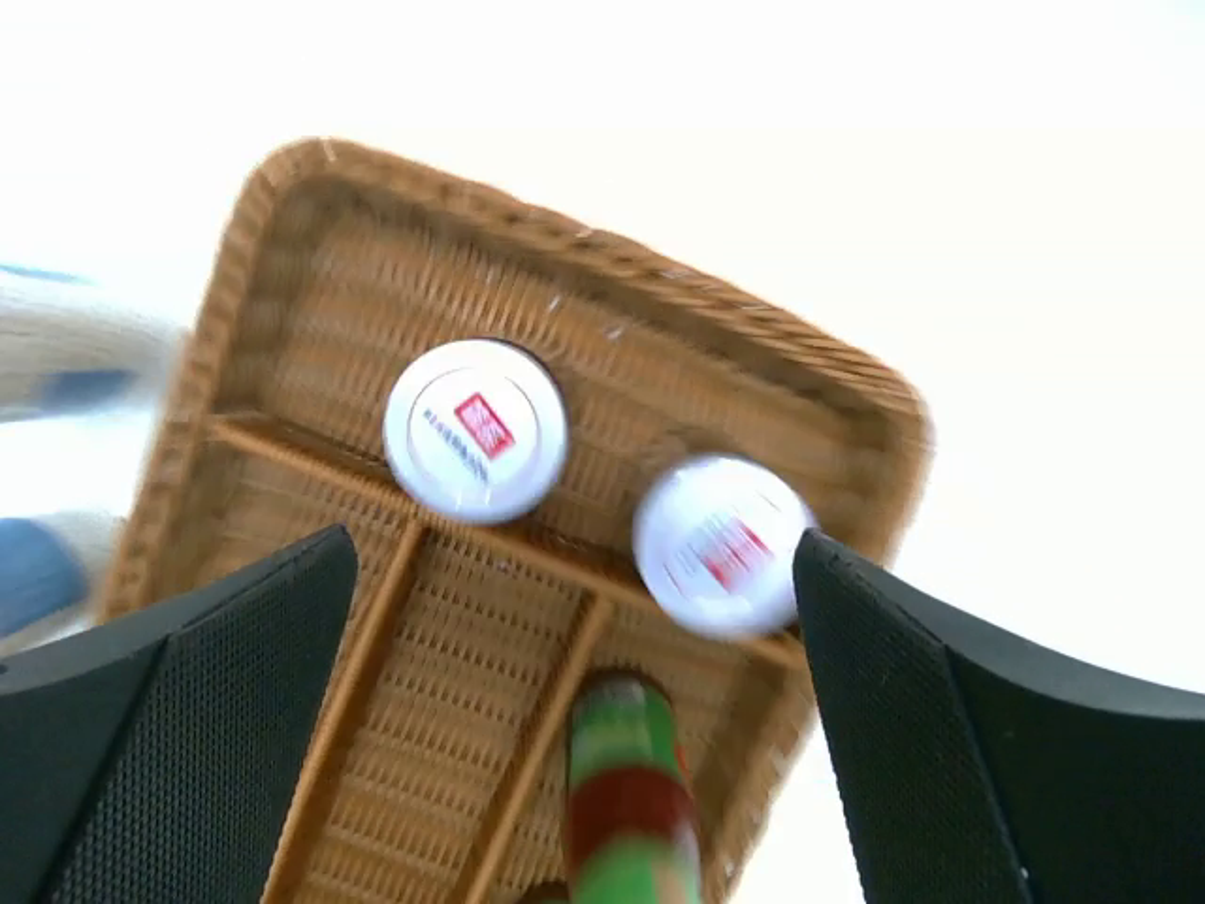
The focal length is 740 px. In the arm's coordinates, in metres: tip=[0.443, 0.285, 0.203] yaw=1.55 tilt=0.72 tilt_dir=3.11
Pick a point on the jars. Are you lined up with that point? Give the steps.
Jars: at (475, 430)
Spot straight below the gripper: (584, 428)
Error right in the image ≈ -0.035 m
Error up in the image ≈ 0.010 m
Image right, in the arm's axes = (cos(yaw), sin(yaw)) = (cos(1.55), sin(1.55)) = (0.021, 1.000)
Image up, in the arm's axes = (-sin(yaw), cos(yaw)) = (-1.000, 0.021)
Move = error right · image right + error up · image up = -0.035 · (0.021, 1.000) + 0.010 · (-1.000, 0.021) = (-0.011, -0.035) m
New position = tip + move = (0.443, 0.285) + (-0.011, -0.035) = (0.432, 0.250) m
Length of the move = √((-0.011)² + (-0.035)²) = 0.037 m
Lined up (within 0.02 m)? 0.037 ≥ 0.02, so no
